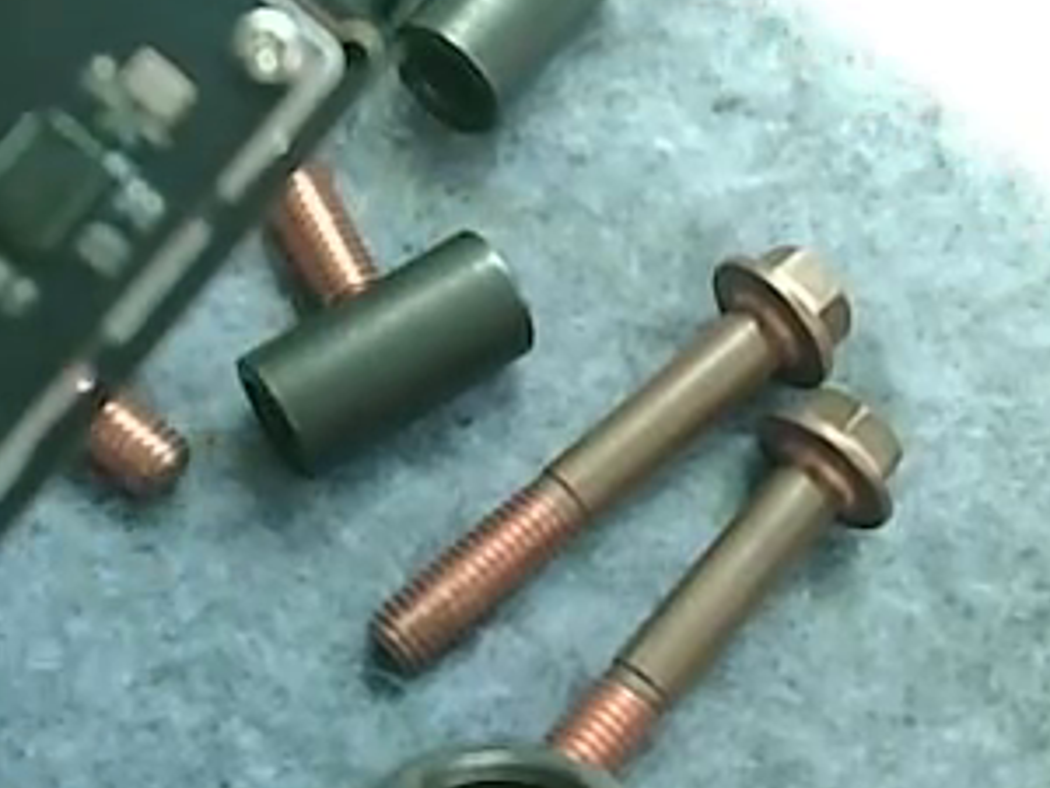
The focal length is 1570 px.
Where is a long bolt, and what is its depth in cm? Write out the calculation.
Pixel: (785, 306)
Edge pixels: (433, 664), (824, 268)
Size in the image = √((824 − 433)² + (664 − 268)²) = 557 px
Actual size ≈ 7.1 cm
Distance from the camera = focal length × actual size / size in the image = 1570 × 7.1 / 557 = 20.0 cm
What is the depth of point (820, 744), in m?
0.200
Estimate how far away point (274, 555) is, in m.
0.197
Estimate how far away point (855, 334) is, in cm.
21.8
